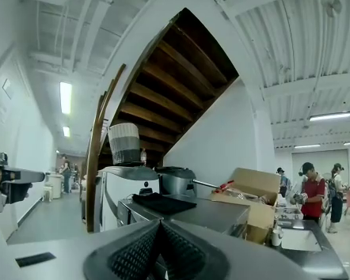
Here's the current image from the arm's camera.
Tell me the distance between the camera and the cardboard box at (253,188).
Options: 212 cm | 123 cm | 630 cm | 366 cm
123 cm
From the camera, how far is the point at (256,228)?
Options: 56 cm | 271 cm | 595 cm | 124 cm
56 cm
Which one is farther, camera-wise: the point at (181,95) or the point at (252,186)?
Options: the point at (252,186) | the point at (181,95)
the point at (181,95)
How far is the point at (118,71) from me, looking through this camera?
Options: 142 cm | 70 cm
142 cm
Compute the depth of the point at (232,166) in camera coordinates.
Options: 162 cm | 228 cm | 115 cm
162 cm
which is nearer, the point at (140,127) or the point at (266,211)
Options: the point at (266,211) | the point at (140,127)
the point at (266,211)
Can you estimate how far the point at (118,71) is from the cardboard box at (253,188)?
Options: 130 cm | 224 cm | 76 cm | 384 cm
224 cm
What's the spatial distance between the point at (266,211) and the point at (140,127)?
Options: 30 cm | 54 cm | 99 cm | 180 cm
180 cm
